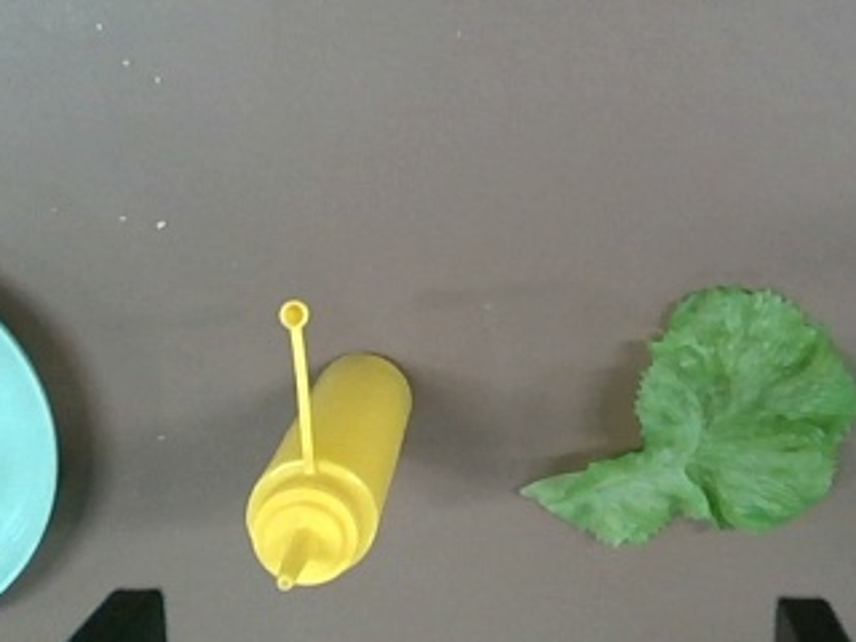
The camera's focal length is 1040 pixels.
1. If a bug swapped left and right in a detector, which object would it wrongly call the left one, the green lettuce leaf or the yellow squeeze bottle near (314, 512)?
[A] the green lettuce leaf
[B] the yellow squeeze bottle
A
2. Reading the image from left to right, which do you come to first, the yellow squeeze bottle near (314, 512) or the green lettuce leaf?
[A] the yellow squeeze bottle
[B] the green lettuce leaf
A
